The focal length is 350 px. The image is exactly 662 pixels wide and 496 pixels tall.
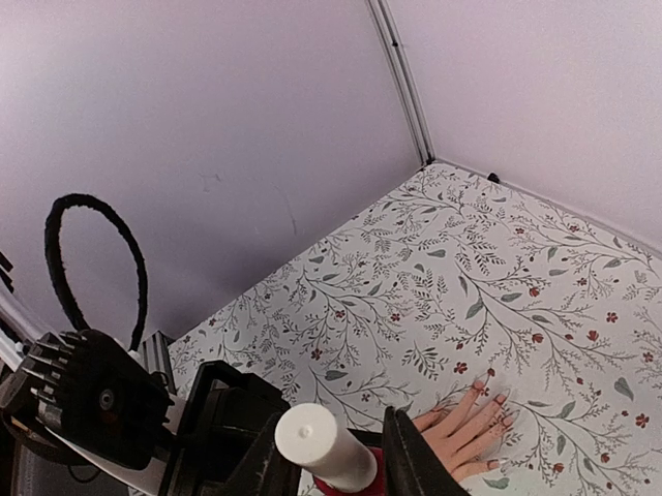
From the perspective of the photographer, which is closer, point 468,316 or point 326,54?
point 468,316

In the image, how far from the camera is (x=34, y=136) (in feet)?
1.381

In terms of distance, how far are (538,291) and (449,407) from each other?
0.201 meters

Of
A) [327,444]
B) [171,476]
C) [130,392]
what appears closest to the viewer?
[327,444]

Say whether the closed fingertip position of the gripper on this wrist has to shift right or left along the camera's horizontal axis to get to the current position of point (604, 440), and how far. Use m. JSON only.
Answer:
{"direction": "right", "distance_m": 0.283}

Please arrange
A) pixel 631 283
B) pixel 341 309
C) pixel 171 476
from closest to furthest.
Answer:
1. pixel 171 476
2. pixel 631 283
3. pixel 341 309

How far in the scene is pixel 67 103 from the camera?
17.00 inches

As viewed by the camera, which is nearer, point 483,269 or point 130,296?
point 483,269

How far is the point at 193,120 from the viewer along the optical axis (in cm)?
55.3

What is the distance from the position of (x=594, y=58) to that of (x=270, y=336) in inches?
25.01

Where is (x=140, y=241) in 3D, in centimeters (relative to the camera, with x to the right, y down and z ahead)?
(-35.7, -0.9, 59.0)

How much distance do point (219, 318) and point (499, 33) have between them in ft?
2.282

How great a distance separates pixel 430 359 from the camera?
1.383 ft

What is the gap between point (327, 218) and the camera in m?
0.766

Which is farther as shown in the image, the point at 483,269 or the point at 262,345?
the point at 262,345

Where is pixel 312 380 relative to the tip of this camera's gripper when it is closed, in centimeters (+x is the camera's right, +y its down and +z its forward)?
(-2.8, 13.4, 37.1)

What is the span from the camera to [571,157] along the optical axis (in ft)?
1.513

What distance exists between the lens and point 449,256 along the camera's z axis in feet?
1.767

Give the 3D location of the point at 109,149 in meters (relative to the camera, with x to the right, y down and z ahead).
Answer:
(-0.377, -0.164, 0.499)

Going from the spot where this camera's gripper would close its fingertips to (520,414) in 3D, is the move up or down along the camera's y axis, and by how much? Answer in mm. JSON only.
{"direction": "down", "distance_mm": 134}

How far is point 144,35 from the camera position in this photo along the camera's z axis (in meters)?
0.448

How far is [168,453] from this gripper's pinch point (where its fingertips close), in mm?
92

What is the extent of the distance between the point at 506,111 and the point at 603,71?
0.211 meters

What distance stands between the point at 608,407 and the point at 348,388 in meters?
0.324

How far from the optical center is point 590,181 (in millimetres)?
451

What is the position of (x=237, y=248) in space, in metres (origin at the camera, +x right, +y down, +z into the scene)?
(-0.191, 0.005, 0.694)

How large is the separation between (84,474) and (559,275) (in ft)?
2.835
